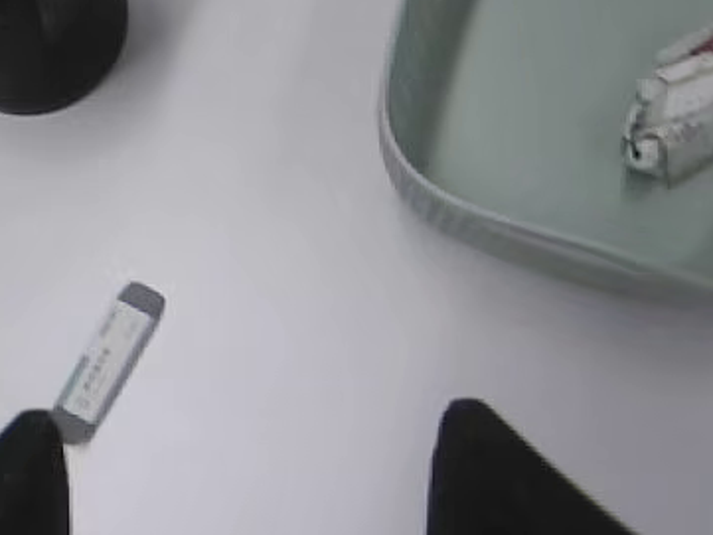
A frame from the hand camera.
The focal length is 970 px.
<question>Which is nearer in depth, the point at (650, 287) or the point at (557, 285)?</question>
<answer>the point at (650, 287)</answer>
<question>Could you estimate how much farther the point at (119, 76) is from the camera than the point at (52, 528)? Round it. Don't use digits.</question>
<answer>ten inches</answer>
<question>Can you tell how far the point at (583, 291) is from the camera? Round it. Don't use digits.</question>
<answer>fourteen inches</answer>
